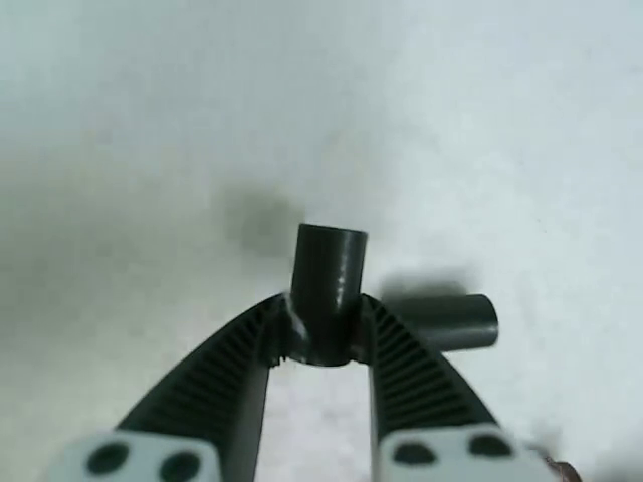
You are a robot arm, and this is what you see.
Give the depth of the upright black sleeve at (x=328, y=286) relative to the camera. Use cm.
It's about 11.7 centimetres away.
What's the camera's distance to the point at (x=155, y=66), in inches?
Estimated at 5.1 inches.
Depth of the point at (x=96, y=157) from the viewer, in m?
Estimated at 0.131 metres.
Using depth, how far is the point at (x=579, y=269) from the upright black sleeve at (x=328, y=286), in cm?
Best guess: 9.4 centimetres.
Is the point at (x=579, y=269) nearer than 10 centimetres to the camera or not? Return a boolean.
false
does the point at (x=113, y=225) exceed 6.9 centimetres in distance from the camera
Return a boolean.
true
